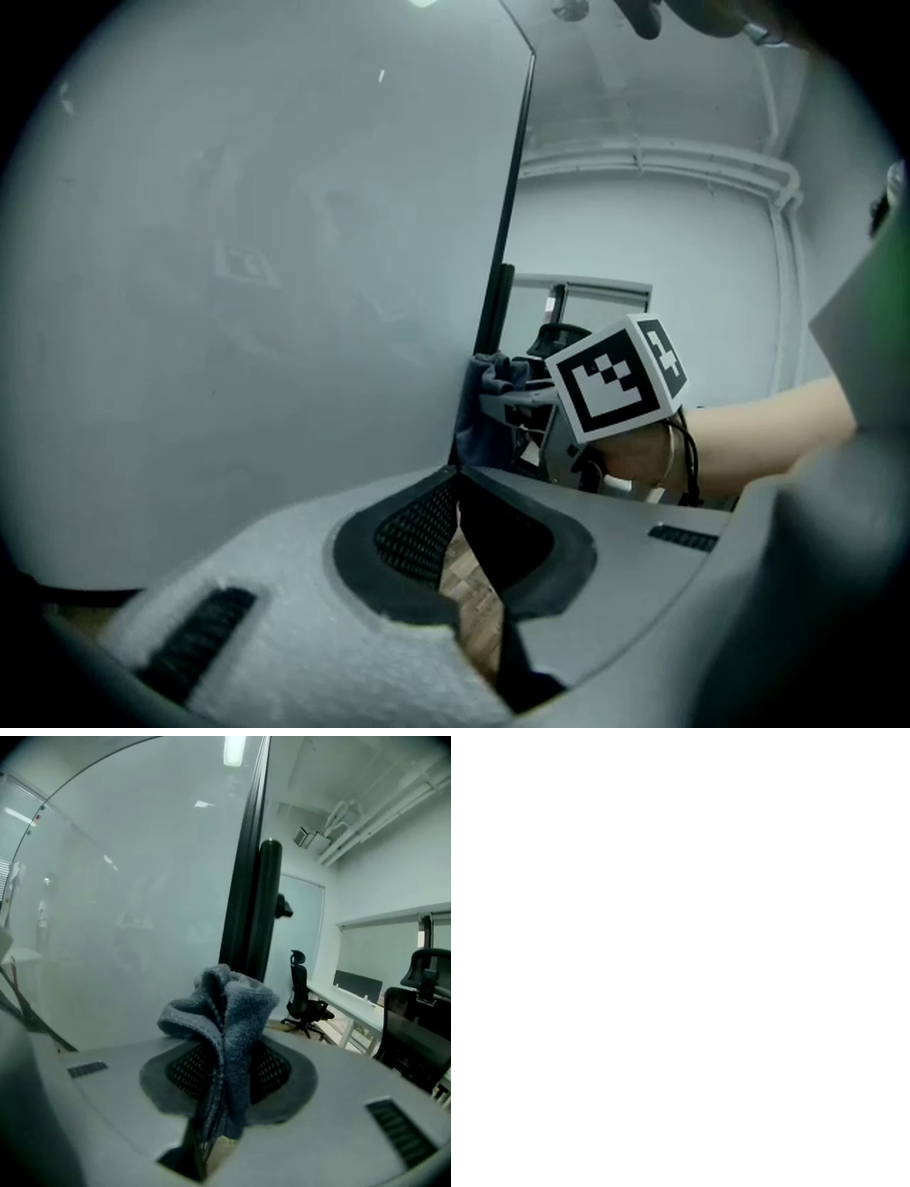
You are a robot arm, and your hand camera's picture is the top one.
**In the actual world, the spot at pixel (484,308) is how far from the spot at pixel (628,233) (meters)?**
2.063 meters

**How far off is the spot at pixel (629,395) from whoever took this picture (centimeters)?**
10.2 centimeters

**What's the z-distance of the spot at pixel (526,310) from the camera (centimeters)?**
207.3 centimeters

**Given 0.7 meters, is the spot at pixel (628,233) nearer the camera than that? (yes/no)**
No

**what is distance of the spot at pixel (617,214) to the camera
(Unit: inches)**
54.4 inches

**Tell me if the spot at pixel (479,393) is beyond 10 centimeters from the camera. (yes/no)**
Yes

